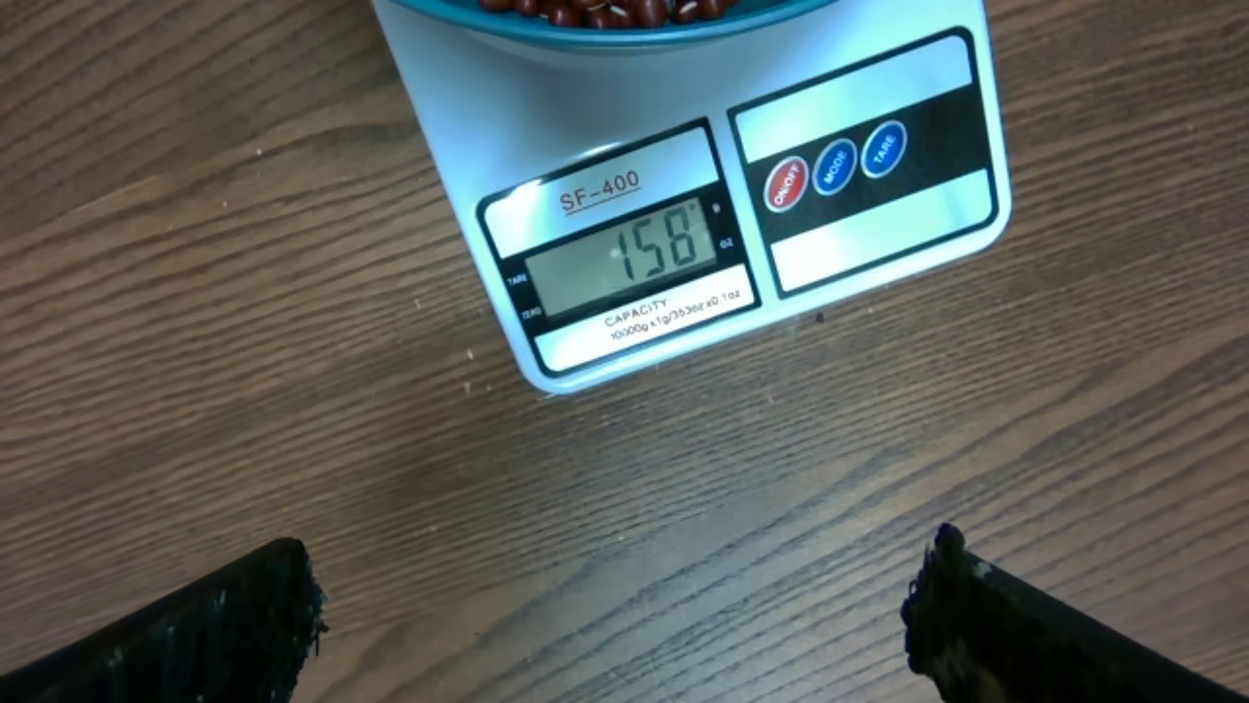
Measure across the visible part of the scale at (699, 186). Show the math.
True span: about 15.9 cm
Edges: (449, 196), (1009, 196)
Apparent span = 1009 - 449 = 560 px
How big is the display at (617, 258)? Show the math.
True span: about 5.2 cm
Edges: (535, 286), (707, 228)
Apparent span = sqrt((707 - 535)^2 + (286 - 228)^2) = 182 px
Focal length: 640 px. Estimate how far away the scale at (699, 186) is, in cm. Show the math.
Distance = focal length * true span / apparent span = 640 * 15.9 / 560 = 18.2 cm
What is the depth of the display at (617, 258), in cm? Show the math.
Distance = focal length * true span / apparent span = 640 * 5.2 / 182 = 18.3 cm
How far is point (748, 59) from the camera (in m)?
0.17
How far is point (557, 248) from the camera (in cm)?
17.9
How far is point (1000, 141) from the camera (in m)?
0.18
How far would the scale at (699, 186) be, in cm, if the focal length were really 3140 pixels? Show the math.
Distance = focal length * true span / apparent span = 3140 * 15.9 / 560 = 89.2 cm
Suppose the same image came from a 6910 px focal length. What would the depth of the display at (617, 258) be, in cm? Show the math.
Distance = focal length * true span / apparent span = 6910 * 5.2 / 182 = 197.4 cm
